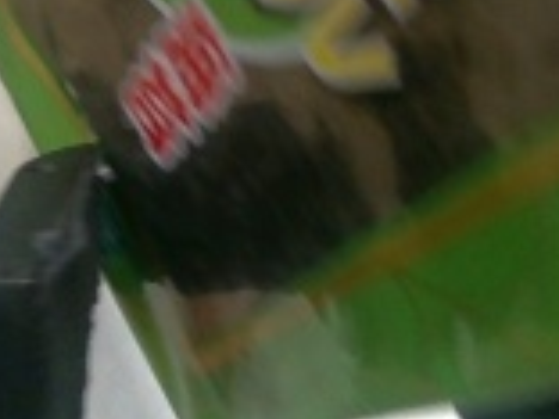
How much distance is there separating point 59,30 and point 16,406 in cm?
5.1

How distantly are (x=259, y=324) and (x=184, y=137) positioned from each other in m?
0.026

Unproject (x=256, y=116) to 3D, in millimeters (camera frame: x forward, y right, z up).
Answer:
(78, -2, 9)

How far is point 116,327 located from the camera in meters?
0.193

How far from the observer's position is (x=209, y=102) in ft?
0.269

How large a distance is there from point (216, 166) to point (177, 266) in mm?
24

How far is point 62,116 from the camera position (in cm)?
10.9

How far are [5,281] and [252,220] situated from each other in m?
0.029

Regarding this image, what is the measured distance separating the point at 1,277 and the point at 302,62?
3.4 centimetres

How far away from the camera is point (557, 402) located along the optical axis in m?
0.070

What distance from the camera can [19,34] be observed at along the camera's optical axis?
10.9 centimetres

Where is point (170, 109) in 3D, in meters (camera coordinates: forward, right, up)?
(0.088, -0.013, 0.012)

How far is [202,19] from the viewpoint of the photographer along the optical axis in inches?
3.00

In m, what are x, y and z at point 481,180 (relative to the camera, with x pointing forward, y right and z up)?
(0.063, 0.016, 0.002)

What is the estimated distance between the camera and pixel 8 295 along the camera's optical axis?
0.068 m

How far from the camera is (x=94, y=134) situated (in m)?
0.103

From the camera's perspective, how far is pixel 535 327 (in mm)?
67

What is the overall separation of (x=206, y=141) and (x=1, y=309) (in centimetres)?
2.9
